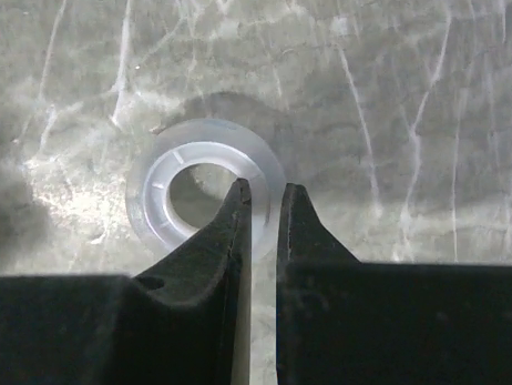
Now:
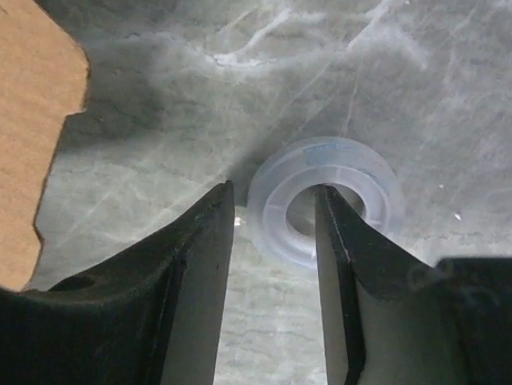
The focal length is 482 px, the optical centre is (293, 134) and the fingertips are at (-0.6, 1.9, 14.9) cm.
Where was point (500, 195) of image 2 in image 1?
[329, 200]
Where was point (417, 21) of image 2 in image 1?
[154, 78]
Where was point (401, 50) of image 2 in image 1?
[156, 106]
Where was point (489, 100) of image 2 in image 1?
[258, 119]
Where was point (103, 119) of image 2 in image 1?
out of view
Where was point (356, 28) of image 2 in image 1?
[111, 103]
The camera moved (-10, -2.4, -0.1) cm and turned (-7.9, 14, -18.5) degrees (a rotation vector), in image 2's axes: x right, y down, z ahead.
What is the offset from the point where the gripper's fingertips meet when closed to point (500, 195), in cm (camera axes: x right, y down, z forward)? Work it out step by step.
Same point in image 1: (329, 200)
Lens distortion: small
Without the rotation = (329, 200) rotated by (7.9, -14, 18.5) degrees = (200, 123)
Parallax in x = 200 - 500 = -300 px
Pixels from centre = 200 - 293 = -93 px
Depth = (focal length * move right - pixels from centre * move ahead) / parallax = (482 * (-10) - (-93) * (-0.1)) / (-300) = (-4820 - 9.3) / (-300) = -4829.3 / (-300) = 16.1 cm
Right of the camera = (x - centre x) * depth / focal length = (500 - 293) * 16.1 / 482 = 6.9 cm
Down from the camera = (y - centre y) * depth / focal length = (195 - 134) * 16.1 / 482 = 2.0 cm
Offset = (right, down, depth) - fingertips = (6.9, 2.0, 16.1) - (-0.6, 1.9, 14.9) = (7.5, 0.1, 1.2) cm
Between the fingers? no
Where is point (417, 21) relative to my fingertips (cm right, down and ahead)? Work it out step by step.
Same point in image 1: (154, 78)
Lens distortion: small
Without the rotation = (154, 78) rotated by (7.9, -14, 18.5) degrees = (50, -68)
Parallax in x = 50 - 417 = -367 px
Pixels from centre = 50 - 293 = -243 px
Depth = (focal length * move right - pixels from centre * move ahead) / parallax = (482 * (-10) - (-243) * (-0.1)) / (-367) = (-4820 - 24.3) / (-367) = -4844.3 / (-367) = 13.2 cm
Right of the camera = (x - centre x) * depth / focal length = (417 - 293) * 13.2 / 482 = 3.4 cm
Down from the camera = (y - centre y) * depth / focal length = (21 - 134) * 13.2 / 482 = -3.1 cm
Offset = (right, down, depth) - fingertips = (3.4, -3.1, 13.2) - (-0.6, 1.9, 14.9) = (4.0, -5.0, -1.7) cm
Between the fingers? no
